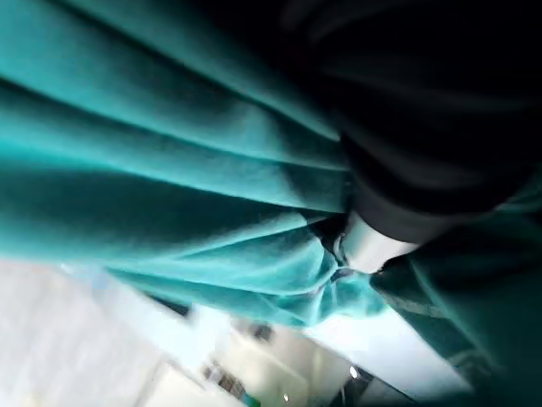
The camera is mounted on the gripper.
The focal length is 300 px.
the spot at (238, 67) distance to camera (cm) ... 7.1
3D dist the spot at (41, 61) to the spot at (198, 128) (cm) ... 3.4
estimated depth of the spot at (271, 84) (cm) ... 7.3
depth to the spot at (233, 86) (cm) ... 7.4
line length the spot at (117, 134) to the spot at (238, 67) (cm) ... 3.4
